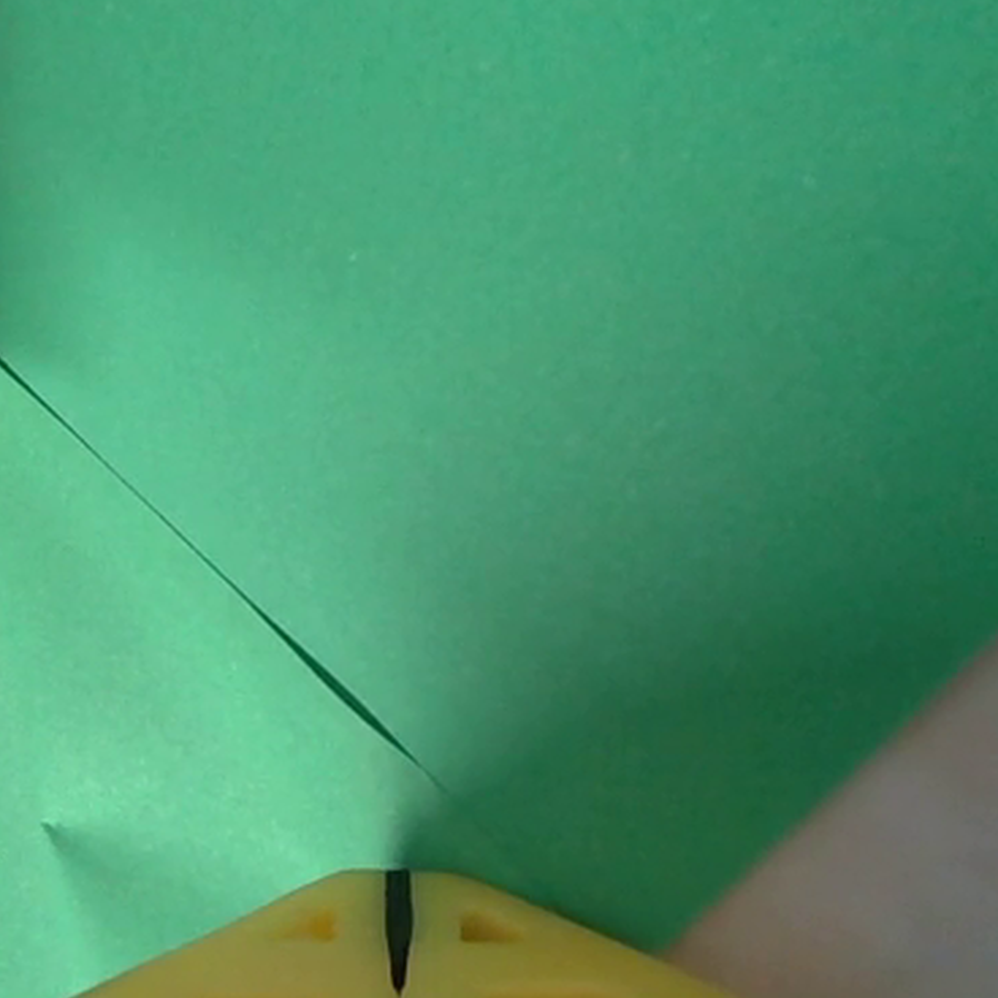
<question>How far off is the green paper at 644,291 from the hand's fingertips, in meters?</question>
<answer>0.058m</answer>
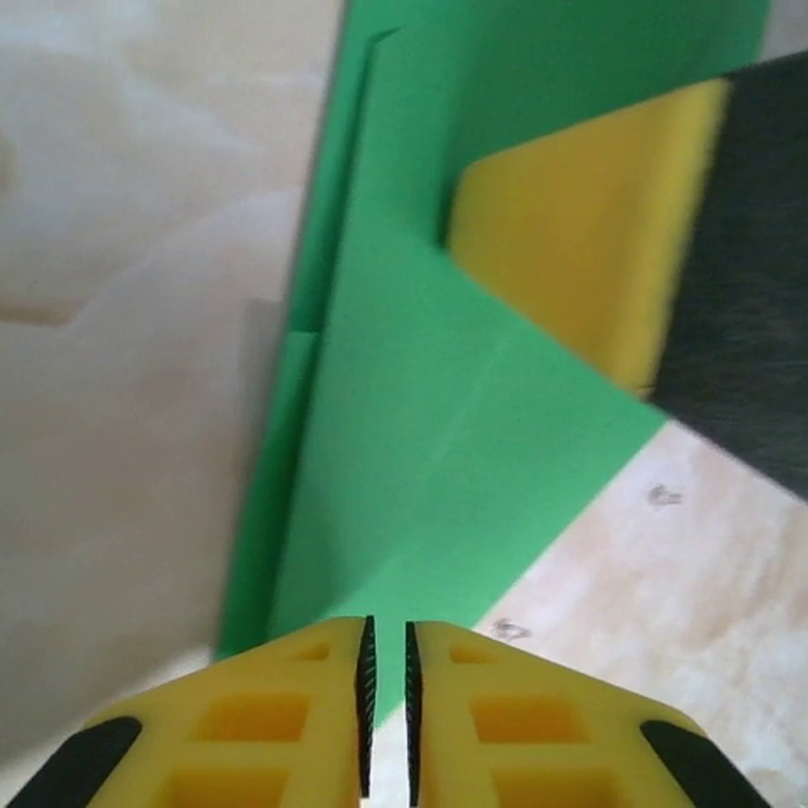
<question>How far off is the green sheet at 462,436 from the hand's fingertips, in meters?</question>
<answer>0.039m</answer>
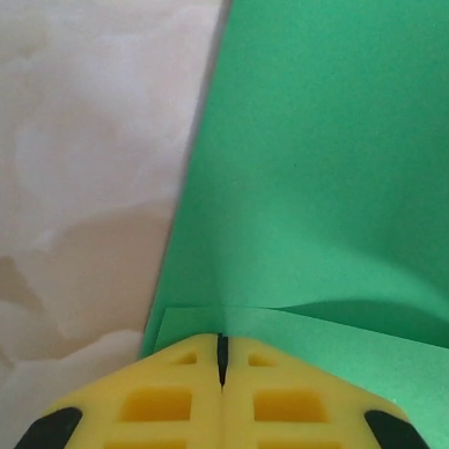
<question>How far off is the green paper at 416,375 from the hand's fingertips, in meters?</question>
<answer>0.059m</answer>
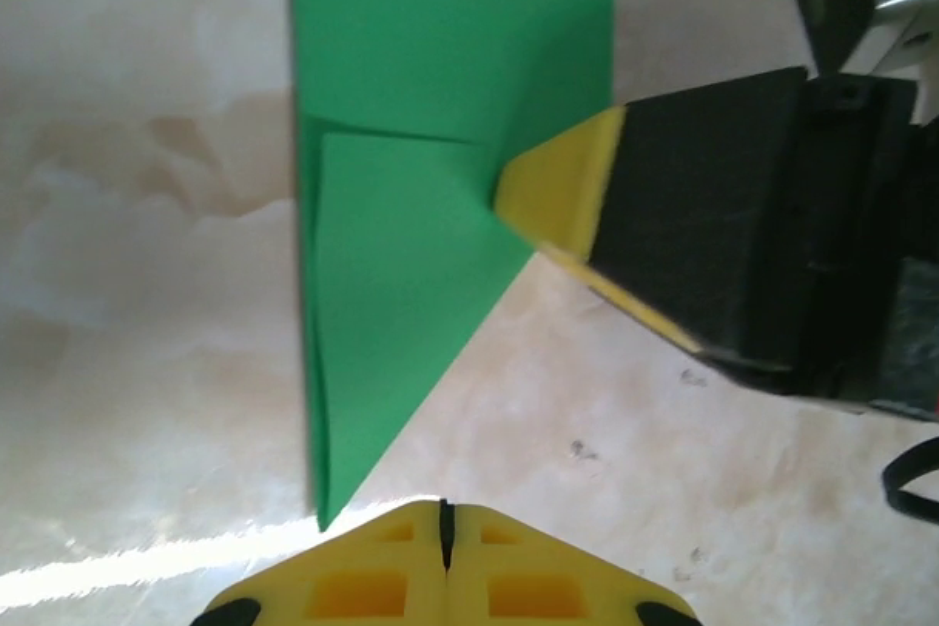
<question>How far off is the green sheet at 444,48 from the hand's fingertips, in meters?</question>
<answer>0.115m</answer>
